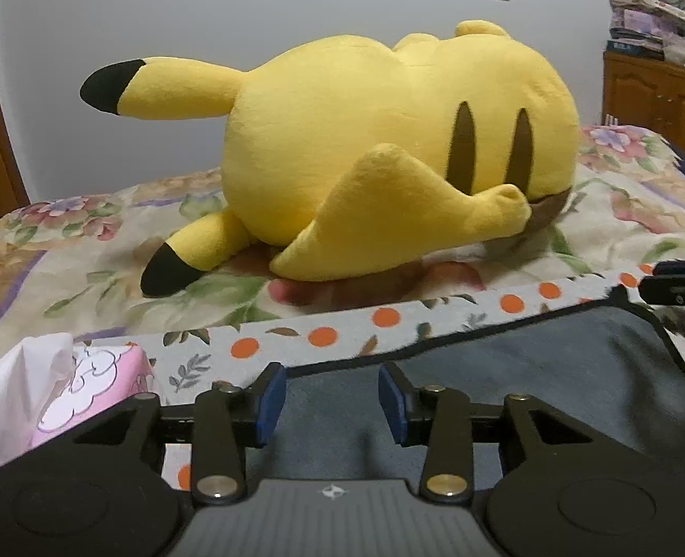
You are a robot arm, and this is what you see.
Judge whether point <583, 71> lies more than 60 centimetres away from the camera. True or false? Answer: True.
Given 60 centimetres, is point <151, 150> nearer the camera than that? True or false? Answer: False.
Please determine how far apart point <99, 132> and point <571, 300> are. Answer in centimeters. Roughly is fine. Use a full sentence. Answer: Point <99, 132> and point <571, 300> are 159 centimetres apart.
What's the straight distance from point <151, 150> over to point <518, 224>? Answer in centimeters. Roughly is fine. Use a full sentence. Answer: The straight-line distance between point <151, 150> and point <518, 224> is 139 centimetres.
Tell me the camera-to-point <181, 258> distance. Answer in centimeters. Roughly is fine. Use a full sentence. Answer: From where the picture was taken, point <181, 258> is about 38 centimetres away.
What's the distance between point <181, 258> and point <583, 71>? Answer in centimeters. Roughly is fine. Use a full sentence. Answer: The estimated distance from point <583, 71> to point <181, 258> is 177 centimetres.
